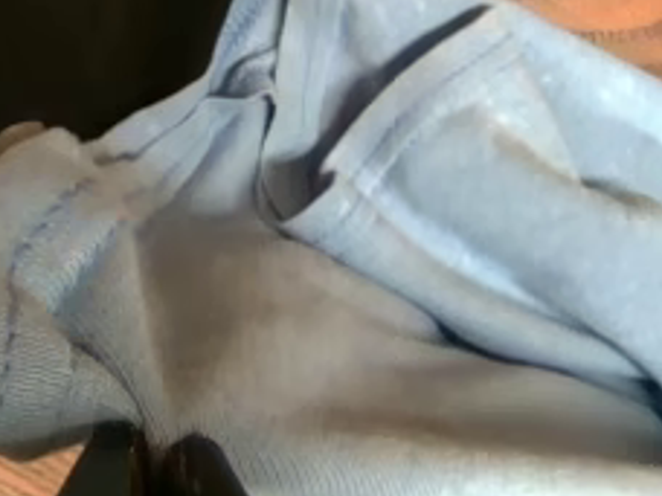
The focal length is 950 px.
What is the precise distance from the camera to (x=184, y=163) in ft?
0.838

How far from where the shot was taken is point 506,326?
283mm

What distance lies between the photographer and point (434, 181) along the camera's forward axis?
0.270 metres

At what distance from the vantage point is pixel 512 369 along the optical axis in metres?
0.283

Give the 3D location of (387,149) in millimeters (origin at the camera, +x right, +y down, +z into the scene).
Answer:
(15, -28, 266)

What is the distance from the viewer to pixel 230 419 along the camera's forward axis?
0.238m

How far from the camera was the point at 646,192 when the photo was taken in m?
0.291

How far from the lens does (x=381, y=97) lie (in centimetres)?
26.2

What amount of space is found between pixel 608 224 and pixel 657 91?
0.133 feet

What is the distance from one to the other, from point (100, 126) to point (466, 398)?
0.125 meters

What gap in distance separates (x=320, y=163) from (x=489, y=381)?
0.251 ft

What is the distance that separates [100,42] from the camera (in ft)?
0.833

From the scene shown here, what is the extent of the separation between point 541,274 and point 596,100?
2.03 inches

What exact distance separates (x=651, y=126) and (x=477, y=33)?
0.058 m

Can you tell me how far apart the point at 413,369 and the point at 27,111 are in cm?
12.8

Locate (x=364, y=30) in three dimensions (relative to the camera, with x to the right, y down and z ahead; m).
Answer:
(0.009, -0.061, 0.264)

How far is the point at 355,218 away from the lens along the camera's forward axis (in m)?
0.267

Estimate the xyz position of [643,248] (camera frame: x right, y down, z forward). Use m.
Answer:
(0.085, -0.001, 0.284)
